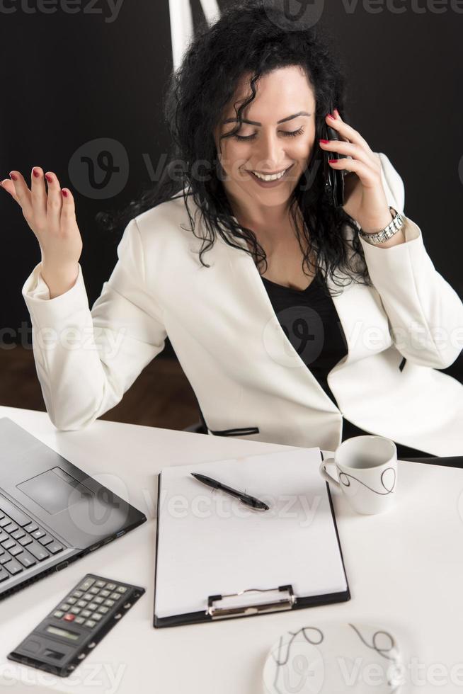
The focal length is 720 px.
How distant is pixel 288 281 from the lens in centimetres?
140

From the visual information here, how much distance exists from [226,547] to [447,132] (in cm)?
153

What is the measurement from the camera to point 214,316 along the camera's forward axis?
1.34m

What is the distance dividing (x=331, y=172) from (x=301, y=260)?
202 millimetres

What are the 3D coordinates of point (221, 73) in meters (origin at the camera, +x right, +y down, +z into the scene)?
(-0.02, -0.46, 1.20)

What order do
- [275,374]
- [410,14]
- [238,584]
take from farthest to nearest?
[410,14]
[275,374]
[238,584]

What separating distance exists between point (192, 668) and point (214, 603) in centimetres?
9

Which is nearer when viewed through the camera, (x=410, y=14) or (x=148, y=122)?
(x=410, y=14)

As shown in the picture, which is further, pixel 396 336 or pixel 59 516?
pixel 396 336

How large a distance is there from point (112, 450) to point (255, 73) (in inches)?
26.1

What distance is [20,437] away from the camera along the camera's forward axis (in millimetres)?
1226

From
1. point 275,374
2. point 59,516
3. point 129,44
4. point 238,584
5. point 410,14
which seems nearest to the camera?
point 238,584

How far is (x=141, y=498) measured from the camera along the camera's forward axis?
1.05 meters

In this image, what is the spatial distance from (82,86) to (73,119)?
0.40 feet

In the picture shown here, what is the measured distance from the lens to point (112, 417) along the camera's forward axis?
2.68m

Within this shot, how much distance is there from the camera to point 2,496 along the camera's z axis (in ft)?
3.50

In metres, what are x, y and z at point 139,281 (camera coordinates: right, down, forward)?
(-0.17, -0.12, 1.36)

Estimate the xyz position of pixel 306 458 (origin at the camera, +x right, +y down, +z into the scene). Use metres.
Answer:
(0.11, 0.17, 1.08)

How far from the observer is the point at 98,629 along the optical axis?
82 centimetres

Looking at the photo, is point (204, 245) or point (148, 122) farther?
point (148, 122)

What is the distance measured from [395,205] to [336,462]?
0.65 m

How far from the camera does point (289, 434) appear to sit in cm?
135

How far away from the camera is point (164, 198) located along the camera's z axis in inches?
57.7
